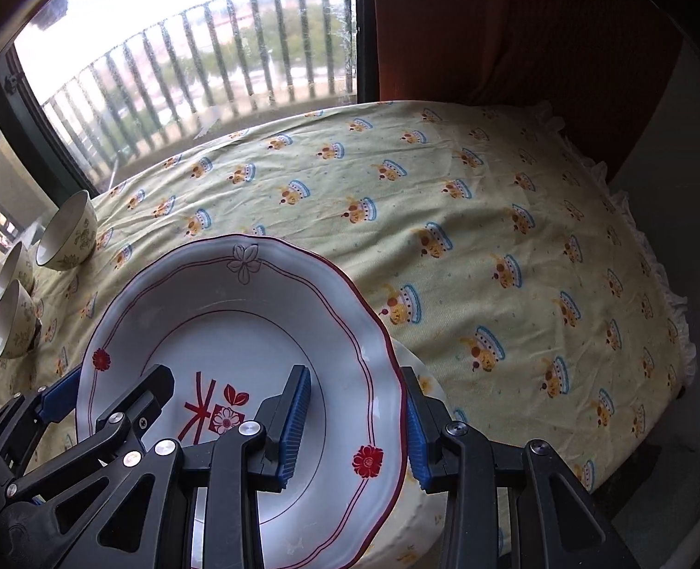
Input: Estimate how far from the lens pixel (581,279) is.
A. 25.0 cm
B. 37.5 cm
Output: A
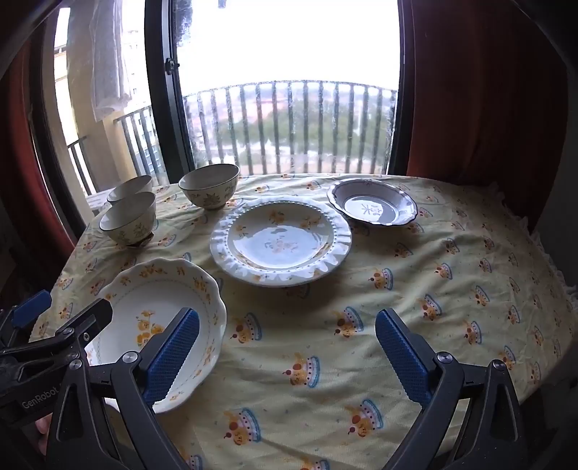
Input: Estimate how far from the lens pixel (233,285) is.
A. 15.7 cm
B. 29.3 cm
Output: B
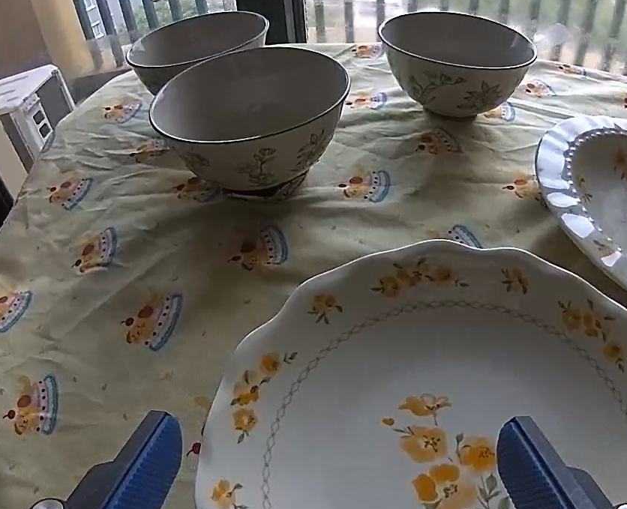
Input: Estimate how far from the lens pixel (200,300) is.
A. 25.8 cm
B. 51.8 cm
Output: A
